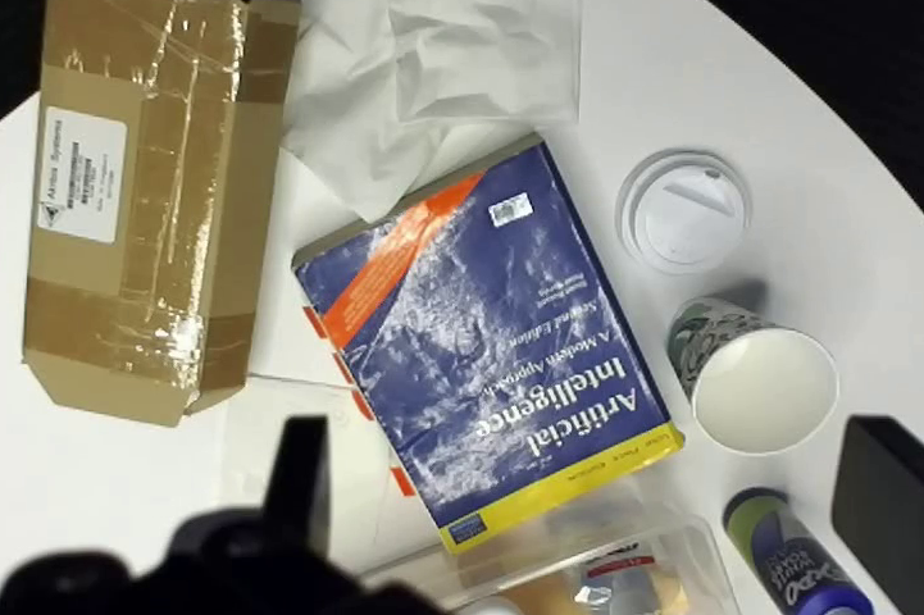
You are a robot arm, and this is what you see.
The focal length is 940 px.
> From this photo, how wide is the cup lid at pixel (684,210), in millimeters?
That'd be about 86 millimeters.
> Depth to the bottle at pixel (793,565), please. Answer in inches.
The bottle at pixel (793,565) sits about 24.4 inches away.
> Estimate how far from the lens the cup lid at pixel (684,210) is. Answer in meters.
I'd estimate 0.633 meters.
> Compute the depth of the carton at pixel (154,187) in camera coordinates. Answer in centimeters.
The camera is 57.9 centimeters from the carton at pixel (154,187).
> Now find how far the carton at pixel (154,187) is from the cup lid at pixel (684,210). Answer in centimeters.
Roughly 34.7 centimeters in a straight line.
